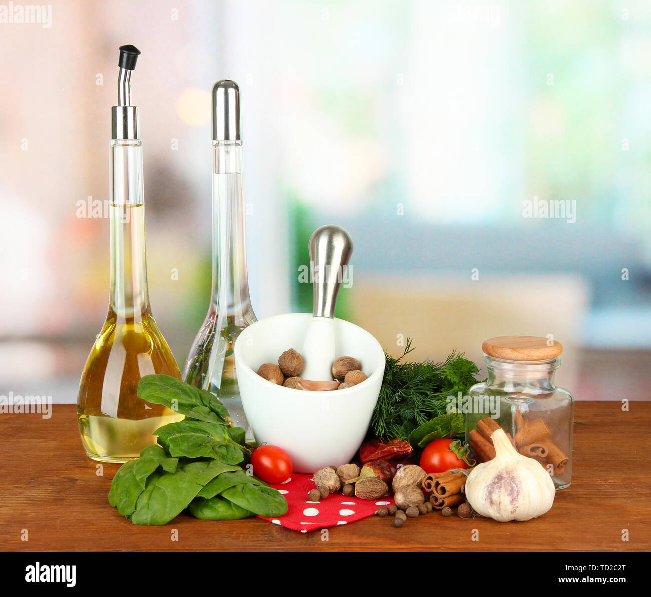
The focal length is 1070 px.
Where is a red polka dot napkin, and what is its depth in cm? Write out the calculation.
Pixel: (321, 508)
Opposite edges: (260, 516), (392, 503)
Apparent size = sqrt((392 - 260)**2 + (516 - 503)**2) = 133 px
Actual size ~ 8.3 cm
Depth = focal length * actual size / apparent size = 1070 * 8.3 / 133 = 66.8 cm
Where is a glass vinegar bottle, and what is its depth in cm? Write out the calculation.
Pixel: (125, 313)
Opposite edges: (119, 460), (132, 46)
Apparent size = sqrt((132 - 119)**2 + (460 - 46)**2) = 414 px
Actual size ~ 29.6 cm
Depth = focal length * actual size / apparent size = 1070 * 29.6 / 414 = 76.5 cm
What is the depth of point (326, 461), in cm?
72.9
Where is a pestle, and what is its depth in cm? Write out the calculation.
Pixel: (325, 297)
Opposite edges: (316, 379), (333, 226)
Apparent size = sqrt((333 - 316)**2 + (379 - 226)**2) = 154 px
Actual size ~ 11.1 cm
Depth = focal length * actual size / apparent size = 1070 * 11.1 / 154 = 77.1 cm
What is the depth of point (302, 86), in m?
0.934
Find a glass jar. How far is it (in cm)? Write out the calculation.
Pixel: (524, 403)
Opposite edges: (501, 337), (557, 488)
Apparent size = sqrt((557 - 501)**2 + (488 - 337)**2) = 161 px
Actual size ~ 10.8 cm
Depth = focal length * actual size / apparent size = 1070 * 10.8 / 161 = 71.8 cm
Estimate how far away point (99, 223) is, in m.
0.951
